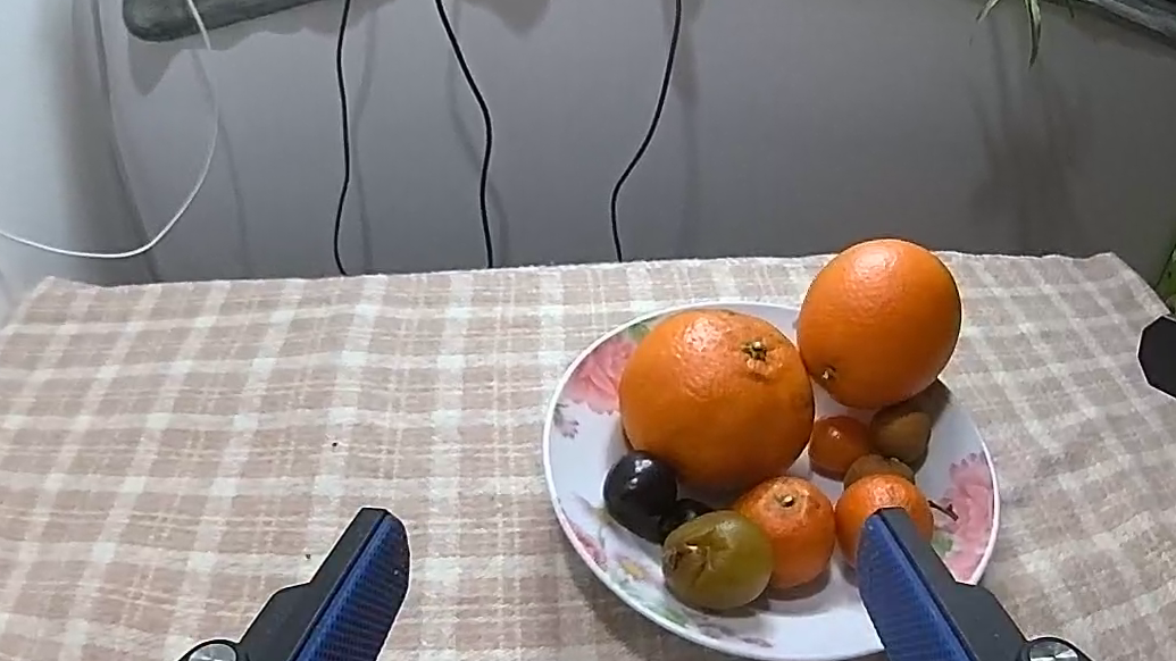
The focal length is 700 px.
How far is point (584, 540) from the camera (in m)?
0.215
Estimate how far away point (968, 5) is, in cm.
50.0
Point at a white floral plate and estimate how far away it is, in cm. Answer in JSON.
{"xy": [969, 485], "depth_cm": 24.7}
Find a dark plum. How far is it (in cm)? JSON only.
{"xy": [640, 494], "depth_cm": 23.1}
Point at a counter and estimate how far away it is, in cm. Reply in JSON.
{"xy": [191, 438], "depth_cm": 26.8}
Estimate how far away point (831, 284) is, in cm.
25.9
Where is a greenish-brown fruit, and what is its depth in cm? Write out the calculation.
Location: (717, 559)
Endpoints: (662, 562), (774, 562)
Apparent span = 774 - 662 = 112 px
Physical span ~ 3.4 cm
Distance = focal length * physical span / apparent span = 700 * 3.4 / 112 = 21.2 cm
